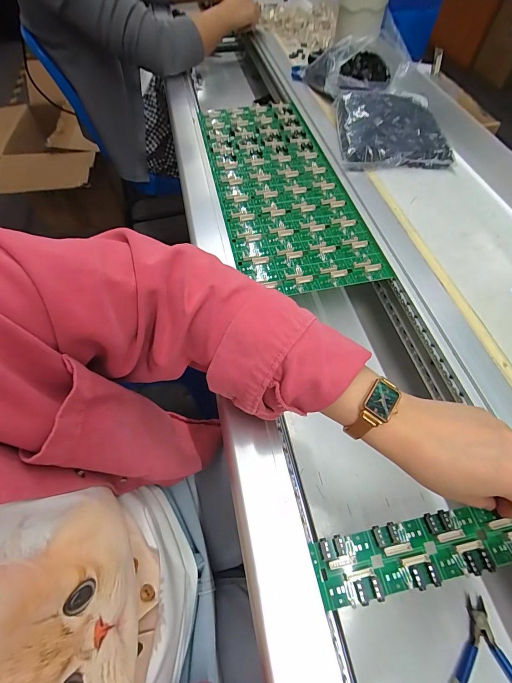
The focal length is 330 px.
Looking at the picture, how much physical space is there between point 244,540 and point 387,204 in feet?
1.50

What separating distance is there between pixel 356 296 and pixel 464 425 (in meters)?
0.34

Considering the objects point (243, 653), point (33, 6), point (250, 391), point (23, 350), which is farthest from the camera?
point (33, 6)

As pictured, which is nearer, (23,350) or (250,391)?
(23,350)

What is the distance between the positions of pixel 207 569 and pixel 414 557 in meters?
0.22

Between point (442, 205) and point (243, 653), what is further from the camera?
point (442, 205)

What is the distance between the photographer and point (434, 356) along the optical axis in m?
0.34

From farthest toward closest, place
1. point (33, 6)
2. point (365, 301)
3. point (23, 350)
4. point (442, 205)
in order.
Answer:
point (33, 6) → point (365, 301) → point (442, 205) → point (23, 350)

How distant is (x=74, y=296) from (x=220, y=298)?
0.09 metres

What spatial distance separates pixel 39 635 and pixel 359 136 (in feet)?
2.05

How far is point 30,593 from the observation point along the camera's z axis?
161 millimetres

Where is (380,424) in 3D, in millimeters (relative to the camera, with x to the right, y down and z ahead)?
(82, 54, 217)

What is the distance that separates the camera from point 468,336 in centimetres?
34.5

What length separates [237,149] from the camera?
54.9cm

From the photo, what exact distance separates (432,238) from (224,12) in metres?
0.80

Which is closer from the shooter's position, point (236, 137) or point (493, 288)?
point (493, 288)

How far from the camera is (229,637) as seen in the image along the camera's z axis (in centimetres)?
36.4

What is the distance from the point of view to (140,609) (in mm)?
251

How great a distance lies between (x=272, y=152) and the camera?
1.787ft

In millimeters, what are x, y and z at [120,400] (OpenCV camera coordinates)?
(-103, 45, 251)

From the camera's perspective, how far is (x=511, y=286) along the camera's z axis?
14.67 inches

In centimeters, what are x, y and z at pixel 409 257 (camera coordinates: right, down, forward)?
(18.8, -10.3, 40.3)

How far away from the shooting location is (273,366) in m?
0.23
